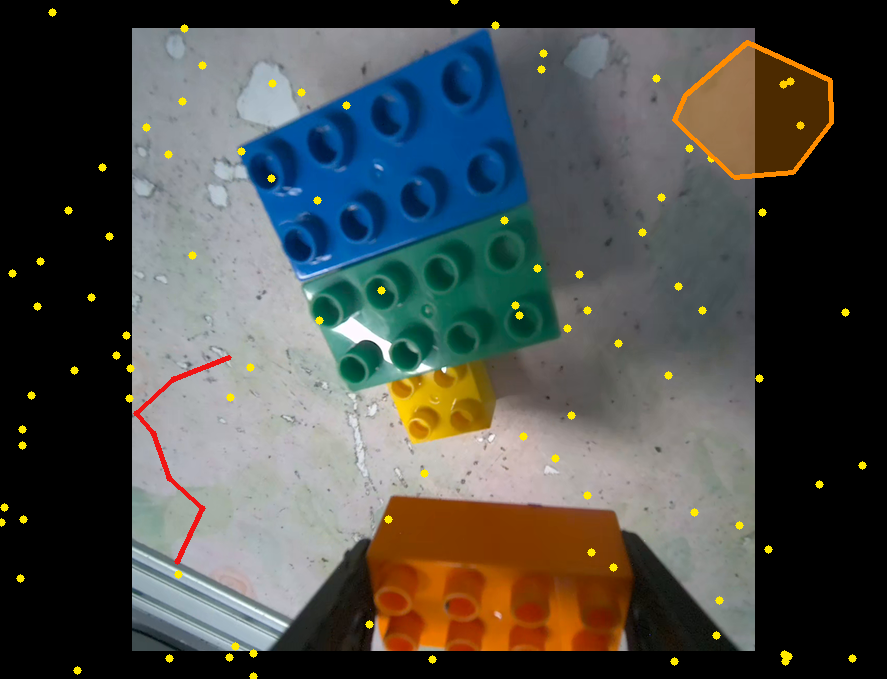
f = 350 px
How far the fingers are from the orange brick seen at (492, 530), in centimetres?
Roughly 1.2 centimeters
